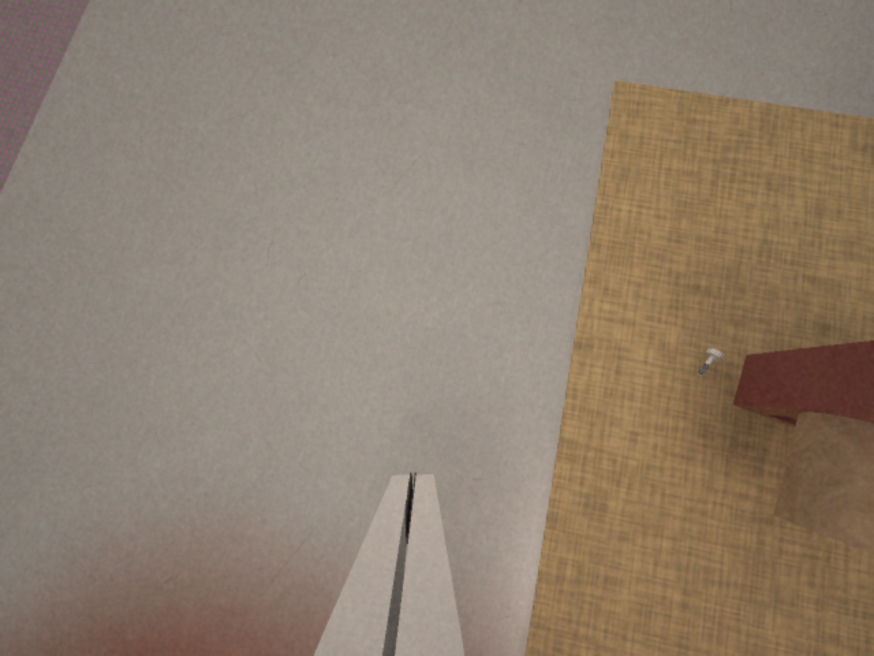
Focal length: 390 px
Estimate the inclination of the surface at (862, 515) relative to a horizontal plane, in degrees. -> 23°
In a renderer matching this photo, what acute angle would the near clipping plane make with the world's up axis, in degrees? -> 81°
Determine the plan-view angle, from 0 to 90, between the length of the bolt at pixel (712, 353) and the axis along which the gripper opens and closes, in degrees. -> 50°
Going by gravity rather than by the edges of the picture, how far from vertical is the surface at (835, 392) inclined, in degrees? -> 0°
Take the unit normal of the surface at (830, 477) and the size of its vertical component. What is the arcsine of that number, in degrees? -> 35°
